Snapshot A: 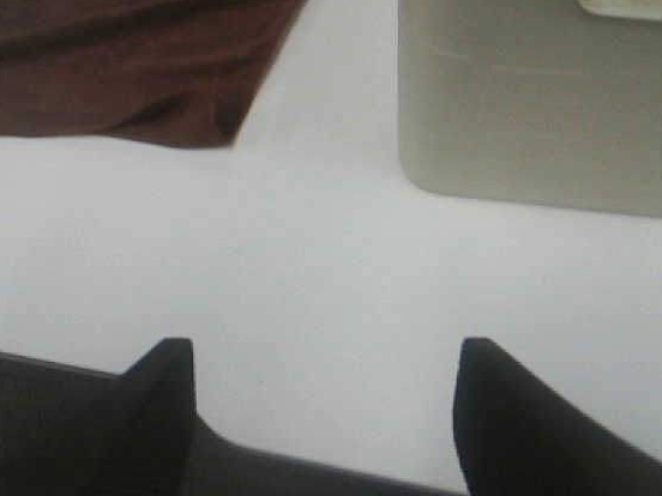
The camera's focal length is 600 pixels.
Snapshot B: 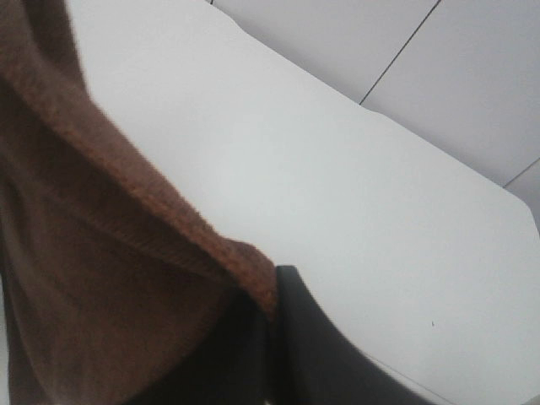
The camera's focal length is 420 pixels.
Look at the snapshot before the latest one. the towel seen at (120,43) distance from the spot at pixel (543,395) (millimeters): 465
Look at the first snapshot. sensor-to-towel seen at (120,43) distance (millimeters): 472
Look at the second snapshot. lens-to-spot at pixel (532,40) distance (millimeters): 536
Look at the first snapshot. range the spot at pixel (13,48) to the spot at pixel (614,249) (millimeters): 465
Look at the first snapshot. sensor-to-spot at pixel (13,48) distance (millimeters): 469
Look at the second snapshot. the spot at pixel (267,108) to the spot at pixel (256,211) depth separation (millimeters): 107
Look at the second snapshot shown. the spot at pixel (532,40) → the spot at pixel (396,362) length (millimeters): 428
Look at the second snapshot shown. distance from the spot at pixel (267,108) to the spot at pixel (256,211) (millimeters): 170
